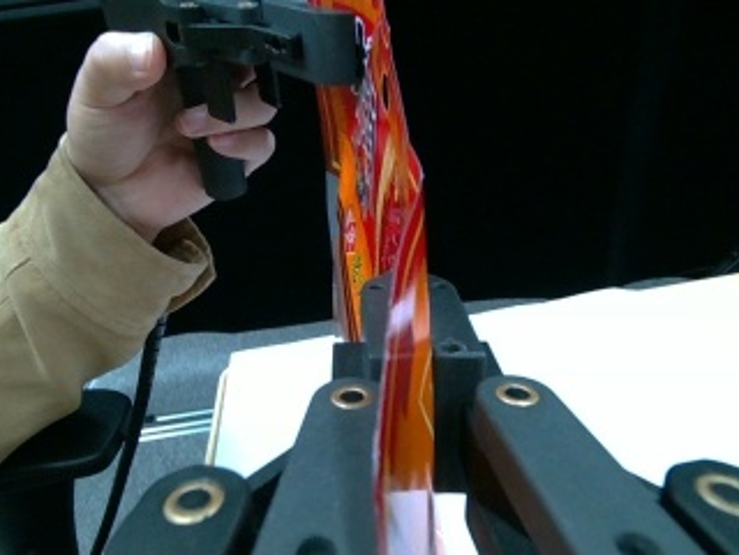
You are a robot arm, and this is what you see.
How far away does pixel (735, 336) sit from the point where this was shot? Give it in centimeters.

43.9

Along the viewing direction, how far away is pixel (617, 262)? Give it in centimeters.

137.0

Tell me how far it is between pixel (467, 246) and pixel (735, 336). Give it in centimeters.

87.6

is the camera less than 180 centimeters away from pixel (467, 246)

Yes.

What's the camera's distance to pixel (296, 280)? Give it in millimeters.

1288

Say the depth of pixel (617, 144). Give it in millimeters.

1209

